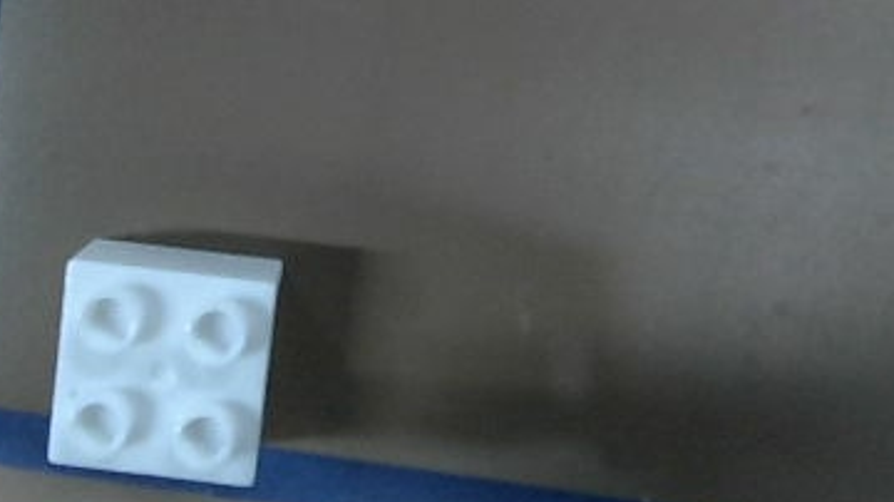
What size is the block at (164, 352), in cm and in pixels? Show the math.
Actual size ≈ 3.5 cm
Edges: (150, 473), (176, 250)
Apparent size = √((176 - 150)² + (473 - 250)²) = 225 px
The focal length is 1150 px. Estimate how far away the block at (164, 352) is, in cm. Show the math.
Distance = focal length × actual size / apparent size = 1150 × 3.5 / 225 = 17.9 cm
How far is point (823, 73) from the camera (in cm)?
18.8
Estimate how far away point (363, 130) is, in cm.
19.1
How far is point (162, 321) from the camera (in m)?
0.177
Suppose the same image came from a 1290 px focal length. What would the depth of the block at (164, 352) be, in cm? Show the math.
Distance = focal length × actual size / apparent size = 1290 × 3.5 / 225 = 20.1 cm
